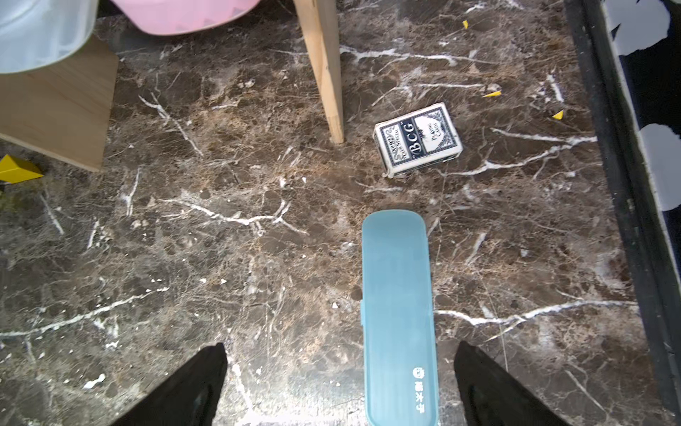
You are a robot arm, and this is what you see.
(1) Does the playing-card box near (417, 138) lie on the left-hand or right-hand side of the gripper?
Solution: right
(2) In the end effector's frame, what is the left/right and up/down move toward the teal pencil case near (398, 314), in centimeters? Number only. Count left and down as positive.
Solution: [-6.5, 11.5]
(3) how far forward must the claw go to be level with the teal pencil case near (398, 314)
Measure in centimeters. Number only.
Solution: 12.8
